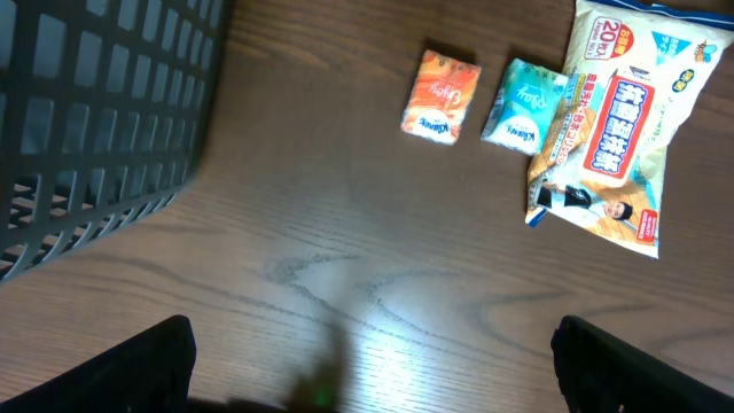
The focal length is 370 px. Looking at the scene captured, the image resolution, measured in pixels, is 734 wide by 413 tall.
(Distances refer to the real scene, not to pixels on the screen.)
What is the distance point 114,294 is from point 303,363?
0.22 metres

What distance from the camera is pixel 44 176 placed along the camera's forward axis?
170 mm

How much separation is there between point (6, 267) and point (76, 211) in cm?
3.9

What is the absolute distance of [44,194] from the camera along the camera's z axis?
0.17 m

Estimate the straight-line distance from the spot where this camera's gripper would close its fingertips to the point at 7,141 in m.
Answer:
0.16

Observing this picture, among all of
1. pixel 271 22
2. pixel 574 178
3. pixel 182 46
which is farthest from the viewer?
pixel 271 22

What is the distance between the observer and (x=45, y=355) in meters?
0.42

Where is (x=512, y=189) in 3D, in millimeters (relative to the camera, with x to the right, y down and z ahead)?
(141, -17, 370)

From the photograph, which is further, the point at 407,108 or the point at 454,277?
the point at 454,277

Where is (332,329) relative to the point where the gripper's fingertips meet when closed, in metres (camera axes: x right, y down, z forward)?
(-0.040, 0.098, 0.304)

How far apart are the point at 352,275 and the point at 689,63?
35.5 centimetres

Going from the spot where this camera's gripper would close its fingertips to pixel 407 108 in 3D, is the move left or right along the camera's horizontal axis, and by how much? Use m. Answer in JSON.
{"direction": "right", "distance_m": 0.035}

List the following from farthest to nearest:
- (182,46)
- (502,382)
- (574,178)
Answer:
(502,382), (574,178), (182,46)

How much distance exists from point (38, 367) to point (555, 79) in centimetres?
62.8

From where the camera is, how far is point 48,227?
0.18 meters

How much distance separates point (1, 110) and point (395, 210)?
0.962 feet

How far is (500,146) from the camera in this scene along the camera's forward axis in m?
0.36

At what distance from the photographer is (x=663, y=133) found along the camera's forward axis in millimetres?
333

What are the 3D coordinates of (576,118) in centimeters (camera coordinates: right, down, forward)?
(17.9, -7.7, 32.2)

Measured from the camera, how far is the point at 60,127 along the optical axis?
17.1cm

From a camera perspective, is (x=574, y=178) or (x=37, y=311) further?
(x=37, y=311)

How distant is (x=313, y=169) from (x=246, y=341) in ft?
0.67

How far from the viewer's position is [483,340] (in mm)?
392

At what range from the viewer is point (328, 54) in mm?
362

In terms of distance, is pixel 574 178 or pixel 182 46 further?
pixel 574 178

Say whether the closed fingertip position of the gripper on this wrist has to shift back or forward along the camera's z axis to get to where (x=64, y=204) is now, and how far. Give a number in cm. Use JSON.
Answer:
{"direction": "forward", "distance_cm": 10.0}

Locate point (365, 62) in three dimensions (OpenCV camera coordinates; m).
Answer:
(-0.005, -0.141, 0.362)
